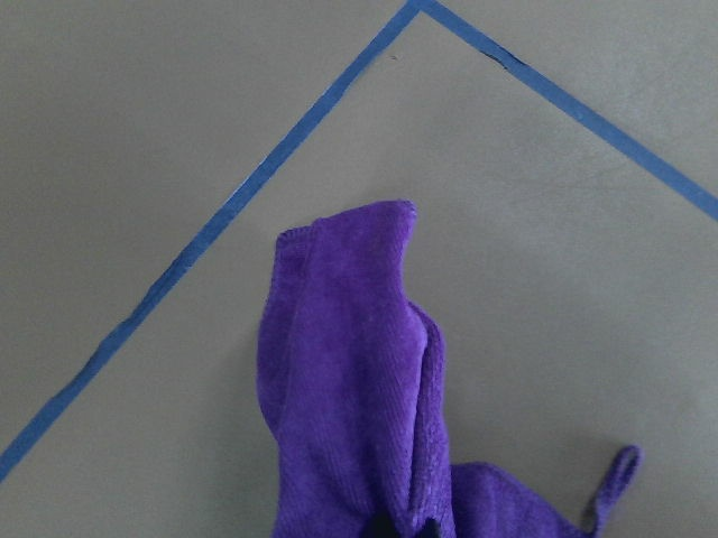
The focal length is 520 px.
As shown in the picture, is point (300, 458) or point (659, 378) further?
point (659, 378)

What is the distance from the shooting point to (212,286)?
275 mm

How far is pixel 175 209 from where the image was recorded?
0.926 feet

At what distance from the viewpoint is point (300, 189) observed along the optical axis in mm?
282

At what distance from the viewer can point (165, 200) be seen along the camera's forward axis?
283 mm

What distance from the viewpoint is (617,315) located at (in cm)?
26.7

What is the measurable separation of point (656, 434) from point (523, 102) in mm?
186

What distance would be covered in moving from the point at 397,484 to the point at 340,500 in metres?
0.023

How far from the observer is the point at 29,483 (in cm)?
26.2

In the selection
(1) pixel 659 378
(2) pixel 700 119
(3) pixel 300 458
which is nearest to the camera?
(3) pixel 300 458

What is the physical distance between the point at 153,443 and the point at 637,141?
30.1cm

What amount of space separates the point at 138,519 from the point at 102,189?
0.173m

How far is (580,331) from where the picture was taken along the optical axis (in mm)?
266

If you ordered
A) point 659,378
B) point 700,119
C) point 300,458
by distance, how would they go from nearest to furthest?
point 300,458, point 659,378, point 700,119

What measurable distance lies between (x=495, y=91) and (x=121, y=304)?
23.3 cm

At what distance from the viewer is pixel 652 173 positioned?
0.278 metres

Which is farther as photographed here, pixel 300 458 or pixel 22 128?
pixel 22 128

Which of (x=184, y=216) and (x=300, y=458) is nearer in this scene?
(x=300, y=458)

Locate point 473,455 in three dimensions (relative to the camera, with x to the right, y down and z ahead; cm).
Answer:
(5.6, 9.4, 25.8)

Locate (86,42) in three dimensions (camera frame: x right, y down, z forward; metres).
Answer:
(-0.159, -0.131, 0.300)

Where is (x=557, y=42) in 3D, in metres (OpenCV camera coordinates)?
(0.111, -0.127, 0.292)

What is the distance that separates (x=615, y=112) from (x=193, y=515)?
306 mm

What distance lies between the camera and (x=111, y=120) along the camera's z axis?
0.957 feet
